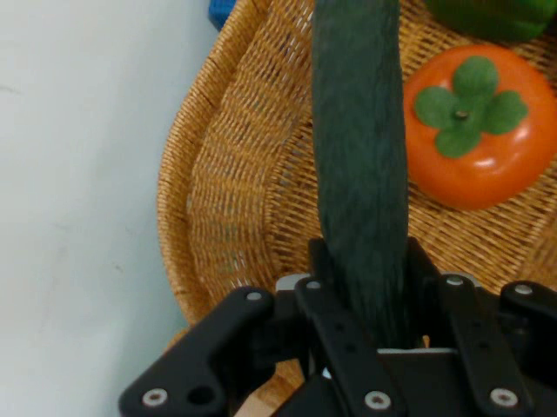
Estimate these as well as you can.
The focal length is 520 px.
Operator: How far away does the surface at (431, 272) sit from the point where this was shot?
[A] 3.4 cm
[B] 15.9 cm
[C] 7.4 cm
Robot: [B]
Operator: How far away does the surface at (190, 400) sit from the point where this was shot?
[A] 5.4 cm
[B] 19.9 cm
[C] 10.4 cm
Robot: [C]
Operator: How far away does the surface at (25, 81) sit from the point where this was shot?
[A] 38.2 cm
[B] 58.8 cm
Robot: [A]
